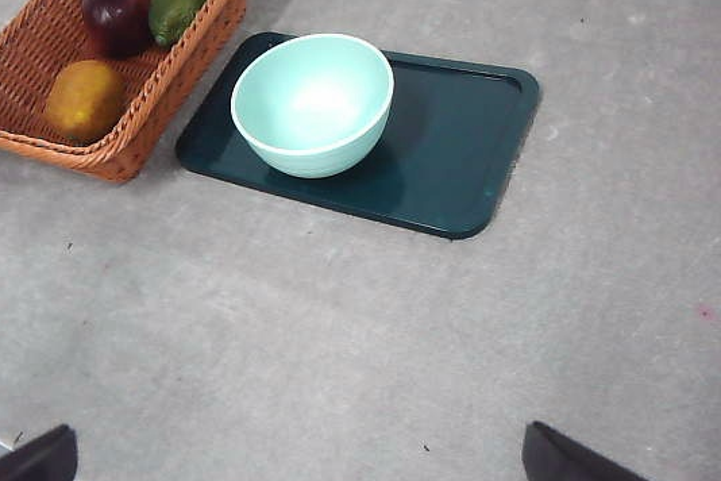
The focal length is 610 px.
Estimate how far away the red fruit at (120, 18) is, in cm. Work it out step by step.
Physical size ≈ 5.3 cm
Edges: (85, 24), (145, 15)
Apparent size = √((145 − 85)² + (24 − 15)²) = 61 px
Distance = focal length × physical size ÷ apparent size = 610 × 5.3 ÷ 61 = 53.0 cm
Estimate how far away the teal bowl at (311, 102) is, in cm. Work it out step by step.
Physical size ≈ 11.8 cm
Edges: (261, 157), (372, 46)
Apparent size = √((372 − 261)² + (157 − 46)²) = 157 px
Distance = focal length × physical size ÷ apparent size = 610 × 11.8 ÷ 157 = 45.8 cm
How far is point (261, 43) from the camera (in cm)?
56.3
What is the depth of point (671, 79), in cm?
45.9
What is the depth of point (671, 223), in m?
0.403
